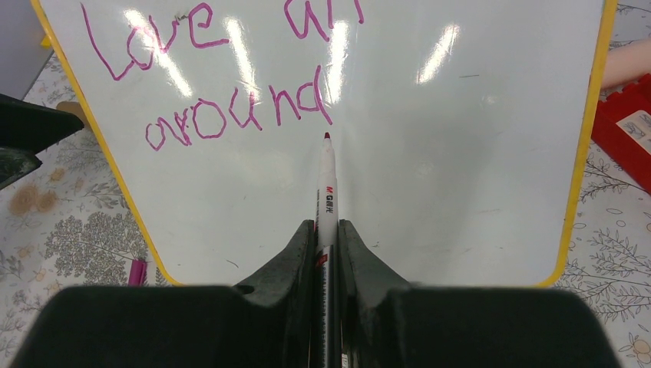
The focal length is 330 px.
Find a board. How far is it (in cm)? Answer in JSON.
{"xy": [441, 84], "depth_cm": 20.2}
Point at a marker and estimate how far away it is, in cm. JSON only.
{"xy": [326, 224], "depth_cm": 13.8}
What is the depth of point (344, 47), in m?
0.201
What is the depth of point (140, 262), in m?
0.368
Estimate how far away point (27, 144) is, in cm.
27.5
